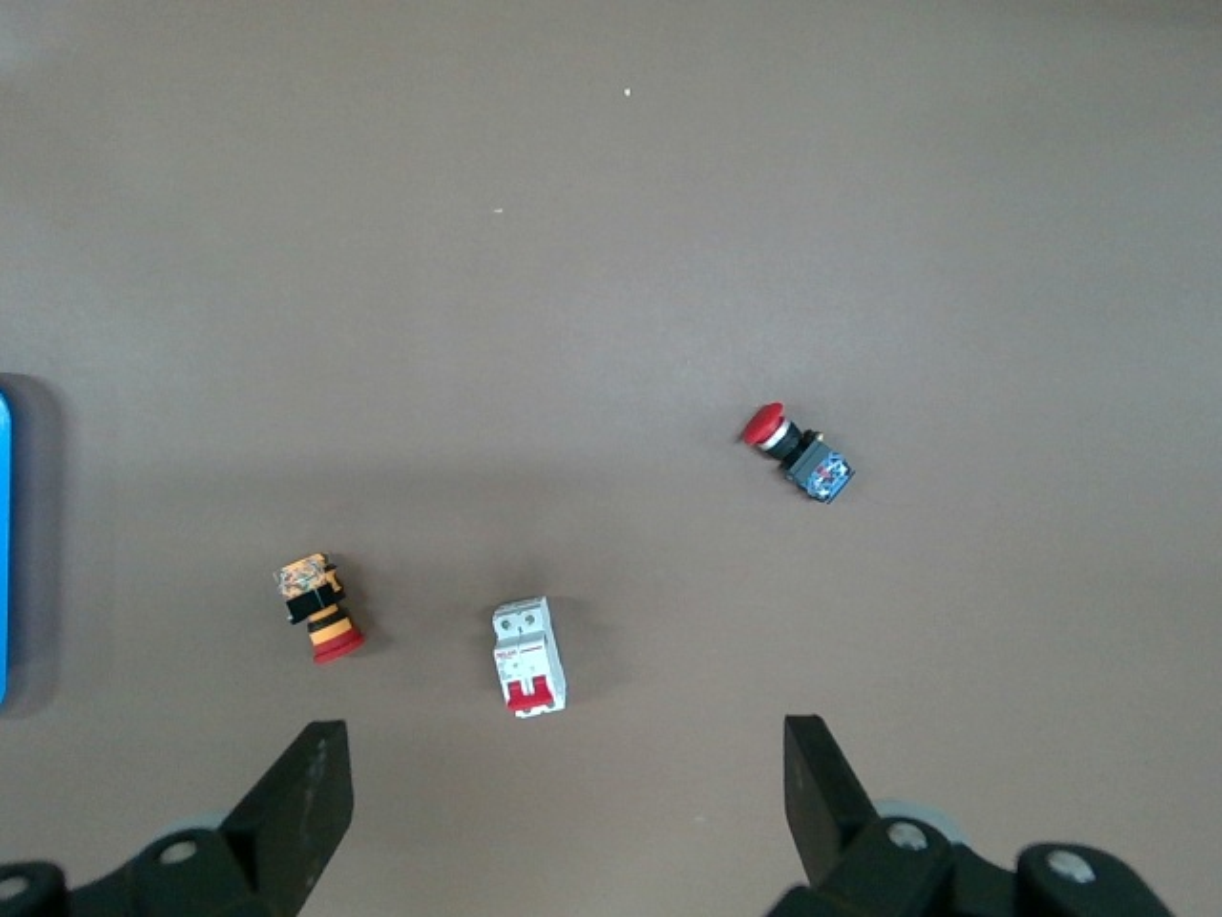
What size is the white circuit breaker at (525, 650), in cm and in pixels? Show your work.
Actual size ≈ 7.8 cm
Edges: (514, 603), (540, 713)
Size in the image = √((540 - 514)² + (713 - 603)²) = 113 px
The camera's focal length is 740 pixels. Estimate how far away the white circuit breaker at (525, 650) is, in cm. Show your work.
Distance from the camera = focal length · actual size / size in the image = 740 · 7.8 / 113 = 51.1 cm
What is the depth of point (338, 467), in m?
0.556
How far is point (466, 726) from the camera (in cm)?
57.4
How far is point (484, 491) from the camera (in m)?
0.560
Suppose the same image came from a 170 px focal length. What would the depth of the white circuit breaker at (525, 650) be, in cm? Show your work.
Distance from the camera = focal length · actual size / size in the image = 170 · 7.8 / 113 = 11.7 cm
